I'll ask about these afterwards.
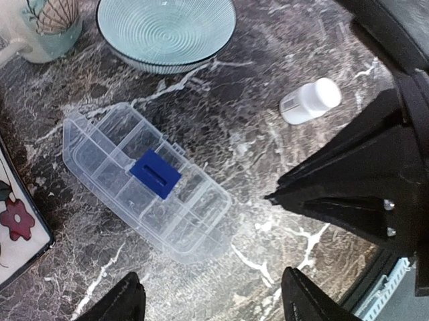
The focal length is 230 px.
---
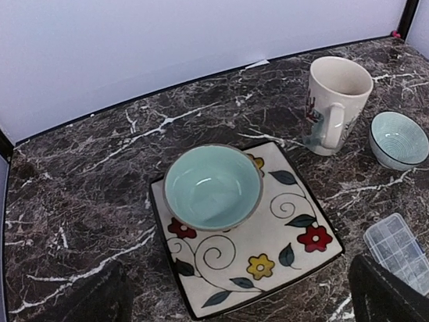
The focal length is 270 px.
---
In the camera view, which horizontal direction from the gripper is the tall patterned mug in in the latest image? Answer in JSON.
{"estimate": "right"}
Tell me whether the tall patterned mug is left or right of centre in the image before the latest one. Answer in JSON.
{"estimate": "left"}
